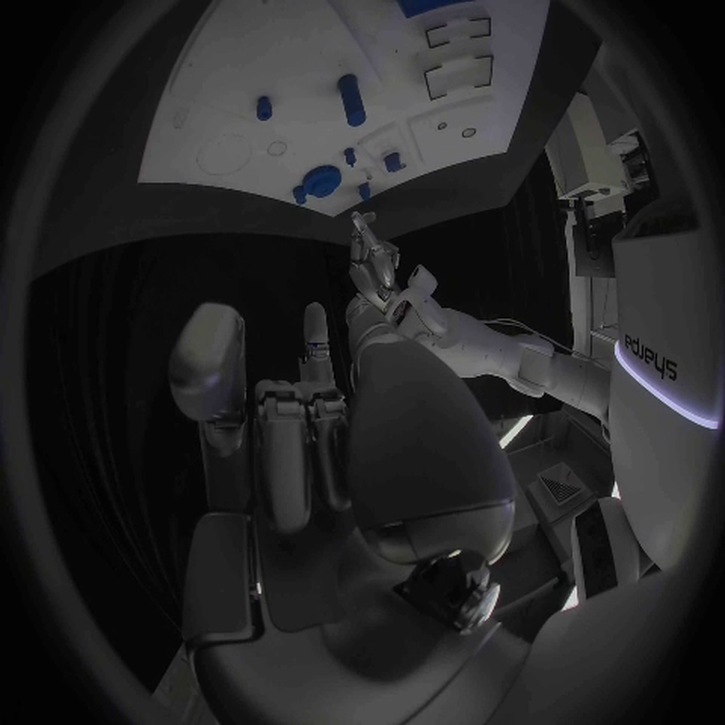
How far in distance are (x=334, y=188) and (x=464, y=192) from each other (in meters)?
0.375

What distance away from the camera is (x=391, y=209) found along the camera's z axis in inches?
18.93

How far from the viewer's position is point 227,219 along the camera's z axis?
0.285 m

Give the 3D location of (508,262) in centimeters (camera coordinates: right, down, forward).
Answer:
(95.6, -50.6, 102.6)

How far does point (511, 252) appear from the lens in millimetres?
1008

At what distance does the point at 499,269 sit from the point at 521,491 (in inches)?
89.02

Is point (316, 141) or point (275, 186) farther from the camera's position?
point (275, 186)

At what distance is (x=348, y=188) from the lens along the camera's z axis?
0.327m

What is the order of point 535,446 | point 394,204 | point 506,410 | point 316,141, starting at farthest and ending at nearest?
point 535,446, point 506,410, point 394,204, point 316,141

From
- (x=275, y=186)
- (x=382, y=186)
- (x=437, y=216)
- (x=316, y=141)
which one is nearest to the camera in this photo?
(x=316, y=141)

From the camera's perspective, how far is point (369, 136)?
20.3 centimetres

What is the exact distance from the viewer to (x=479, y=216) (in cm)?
99.2

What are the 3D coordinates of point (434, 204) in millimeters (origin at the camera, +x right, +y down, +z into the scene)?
(219, -361, 494)

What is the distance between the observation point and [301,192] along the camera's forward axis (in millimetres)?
276

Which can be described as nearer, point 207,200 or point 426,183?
point 207,200

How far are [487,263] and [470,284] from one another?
165mm

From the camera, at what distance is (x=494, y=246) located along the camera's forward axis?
3.357 ft

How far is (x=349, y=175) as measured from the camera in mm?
289

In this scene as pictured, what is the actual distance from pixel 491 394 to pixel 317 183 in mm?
1388

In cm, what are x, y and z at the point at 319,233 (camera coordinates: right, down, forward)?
(-11.0, -29.2, 52.9)

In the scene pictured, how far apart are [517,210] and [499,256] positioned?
0.314 m

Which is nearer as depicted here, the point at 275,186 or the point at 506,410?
the point at 275,186

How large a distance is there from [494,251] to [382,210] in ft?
3.240
